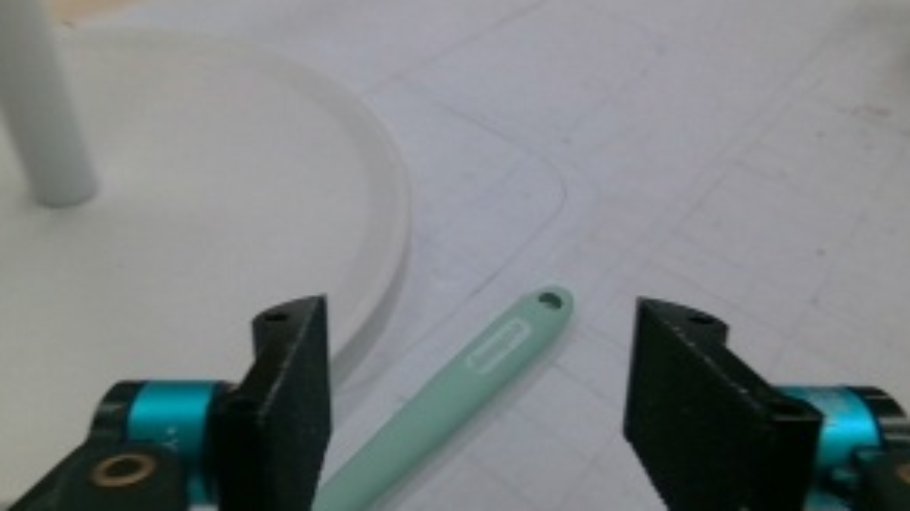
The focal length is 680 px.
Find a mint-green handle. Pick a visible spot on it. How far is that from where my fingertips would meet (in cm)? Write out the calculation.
Where the fingertips would meet: pixel (472, 362), depth ≈ 11.4 cm
Mint-green handle: pixel (490, 362), depth ≈ 18.0 cm
Ahead = object depth - fingertip depth = 18.0 - 11.4 = 6.6 cm
Right of the fingertips ≈ 1.0 cm
Down from the fingertips ≈ 0.4 cm
Total distance = √(ahead² + right² + down²) = √(6.6² + 1.0² + 0.4²) = 6.7 cm
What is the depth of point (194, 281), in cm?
18.3
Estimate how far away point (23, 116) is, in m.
0.178
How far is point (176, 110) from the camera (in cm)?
23.7
